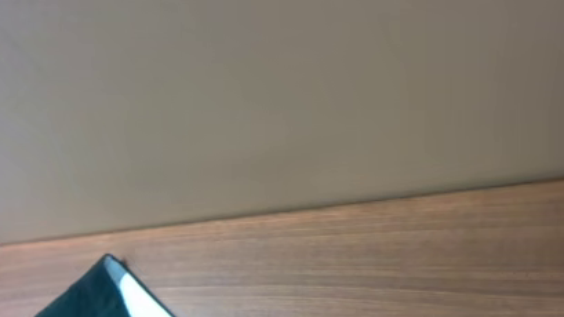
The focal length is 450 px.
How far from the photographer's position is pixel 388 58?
362 mm

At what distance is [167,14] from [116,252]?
398mm

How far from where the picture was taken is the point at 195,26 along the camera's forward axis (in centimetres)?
36.2

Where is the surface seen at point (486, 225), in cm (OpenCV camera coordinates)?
(20.9, 6.8, 44.2)

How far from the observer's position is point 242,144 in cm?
47.2

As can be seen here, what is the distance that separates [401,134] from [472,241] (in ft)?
0.43

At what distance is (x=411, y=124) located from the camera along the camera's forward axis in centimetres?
41.9

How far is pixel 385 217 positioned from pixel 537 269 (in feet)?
0.53

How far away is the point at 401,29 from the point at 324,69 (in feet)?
0.24

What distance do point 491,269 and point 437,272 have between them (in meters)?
0.05

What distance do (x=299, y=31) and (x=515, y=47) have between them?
166mm

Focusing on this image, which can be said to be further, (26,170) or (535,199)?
(26,170)

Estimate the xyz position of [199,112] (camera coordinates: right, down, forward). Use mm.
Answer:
(-79, -44, 441)

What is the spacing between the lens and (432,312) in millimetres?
405

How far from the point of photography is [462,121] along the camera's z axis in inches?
16.02

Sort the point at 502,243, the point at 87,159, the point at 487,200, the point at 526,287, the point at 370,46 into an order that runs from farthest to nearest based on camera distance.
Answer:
the point at 87,159 > the point at 487,200 > the point at 502,243 > the point at 526,287 > the point at 370,46

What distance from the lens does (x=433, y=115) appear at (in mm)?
405

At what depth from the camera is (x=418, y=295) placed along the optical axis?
42.1 centimetres

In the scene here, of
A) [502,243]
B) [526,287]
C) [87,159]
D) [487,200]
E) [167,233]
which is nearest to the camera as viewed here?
[526,287]

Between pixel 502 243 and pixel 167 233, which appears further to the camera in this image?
pixel 167 233

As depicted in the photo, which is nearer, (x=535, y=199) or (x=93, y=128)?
(x=535, y=199)

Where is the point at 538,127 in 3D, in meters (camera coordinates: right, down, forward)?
(0.237, -0.029, 0.399)

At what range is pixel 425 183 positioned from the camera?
487 millimetres
